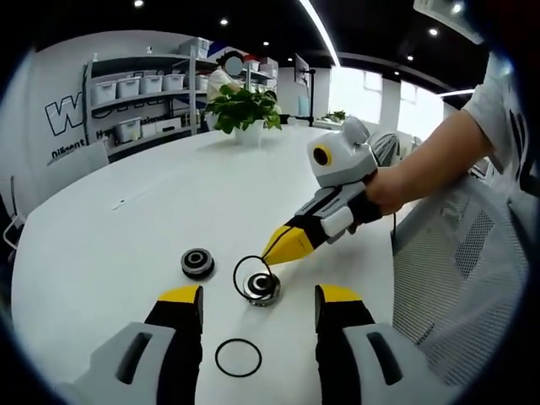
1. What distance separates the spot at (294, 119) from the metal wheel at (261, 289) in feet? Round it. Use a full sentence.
As the crow flies, the spot at (294, 119) to the metal wheel at (261, 289) is 7 ft.
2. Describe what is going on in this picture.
A person reaches in from the right with a yellow-tipped gripper device, holding a thin black ring over a small round part on a white table. Another round part and another black ring lie nearby, and the two jaws of the camera's own gripper show at the bottom. Behind the table are a leafy plant, shelves of white bins and bright windows.
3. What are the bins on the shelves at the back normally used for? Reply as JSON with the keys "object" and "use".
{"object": "bins", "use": "storing and organizing items"}
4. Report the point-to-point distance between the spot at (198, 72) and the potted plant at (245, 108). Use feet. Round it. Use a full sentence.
Measured in 3D, the distance from the spot at (198, 72) to the potted plant at (245, 108) is 9 ft.
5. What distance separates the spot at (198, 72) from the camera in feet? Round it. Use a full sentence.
In camera coordinates, the spot at (198, 72) has a depth of 7 ft.
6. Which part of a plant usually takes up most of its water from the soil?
The roots
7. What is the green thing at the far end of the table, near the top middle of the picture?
It is a leafy potted plant.
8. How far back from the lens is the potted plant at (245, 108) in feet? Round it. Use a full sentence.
The depth of the potted plant at (245, 108) is 2 ft.
